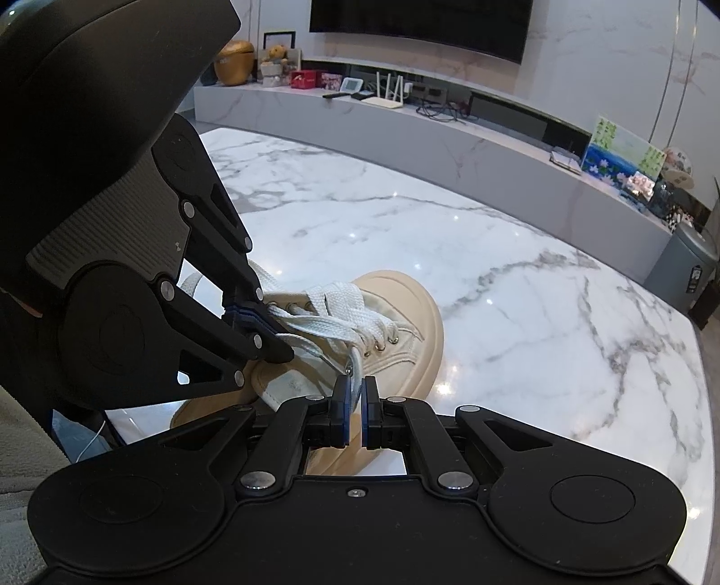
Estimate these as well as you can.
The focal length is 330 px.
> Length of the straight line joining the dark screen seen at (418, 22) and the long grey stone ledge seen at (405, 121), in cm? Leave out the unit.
54.3
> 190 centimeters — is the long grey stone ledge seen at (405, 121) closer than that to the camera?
Yes.
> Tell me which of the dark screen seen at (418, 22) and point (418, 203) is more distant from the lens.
dark screen seen at (418, 22)
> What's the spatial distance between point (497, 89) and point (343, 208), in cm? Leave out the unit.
138.7
